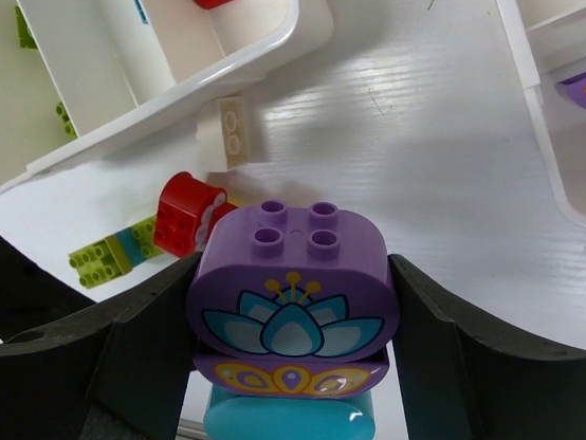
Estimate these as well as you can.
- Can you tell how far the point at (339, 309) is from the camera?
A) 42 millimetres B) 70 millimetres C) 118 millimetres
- C) 118 millimetres
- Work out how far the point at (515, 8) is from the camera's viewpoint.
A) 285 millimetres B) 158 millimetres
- B) 158 millimetres
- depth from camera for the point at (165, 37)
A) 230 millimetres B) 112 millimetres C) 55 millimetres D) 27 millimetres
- A) 230 millimetres
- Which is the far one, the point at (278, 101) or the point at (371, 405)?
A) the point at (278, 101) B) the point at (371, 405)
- A) the point at (278, 101)
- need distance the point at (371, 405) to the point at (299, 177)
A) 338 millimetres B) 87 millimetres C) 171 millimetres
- C) 171 millimetres
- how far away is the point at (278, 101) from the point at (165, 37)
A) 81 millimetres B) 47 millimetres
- A) 81 millimetres
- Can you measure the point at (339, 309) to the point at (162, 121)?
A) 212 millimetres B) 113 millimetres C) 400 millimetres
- A) 212 millimetres
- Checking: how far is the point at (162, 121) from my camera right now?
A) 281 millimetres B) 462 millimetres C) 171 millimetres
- A) 281 millimetres
